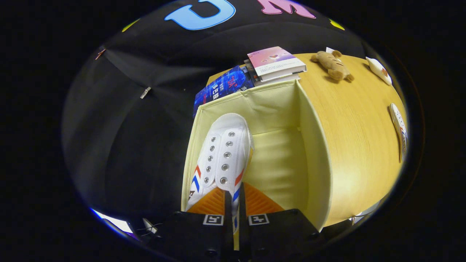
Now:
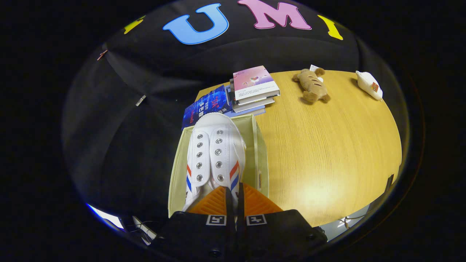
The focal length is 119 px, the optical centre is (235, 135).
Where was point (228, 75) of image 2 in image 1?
[240, 58]
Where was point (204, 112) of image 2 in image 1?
[219, 93]
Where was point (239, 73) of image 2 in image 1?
[254, 53]
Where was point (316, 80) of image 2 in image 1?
[337, 60]
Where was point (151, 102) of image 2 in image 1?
[157, 93]
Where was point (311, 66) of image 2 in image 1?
[327, 48]
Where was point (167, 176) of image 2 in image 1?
[179, 172]
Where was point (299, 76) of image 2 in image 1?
[318, 57]
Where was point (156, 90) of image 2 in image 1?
[162, 80]
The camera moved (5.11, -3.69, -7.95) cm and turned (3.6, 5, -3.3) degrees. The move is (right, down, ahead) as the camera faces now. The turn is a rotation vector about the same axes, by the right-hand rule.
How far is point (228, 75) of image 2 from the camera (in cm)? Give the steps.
In image 1: (240, 58)
Lens distortion: too large to triangulate
Depth ≈ 66.3 cm
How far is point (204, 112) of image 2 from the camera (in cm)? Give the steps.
In image 1: (219, 93)
Lens distortion: too large to triangulate
Depth ≈ 49.5 cm
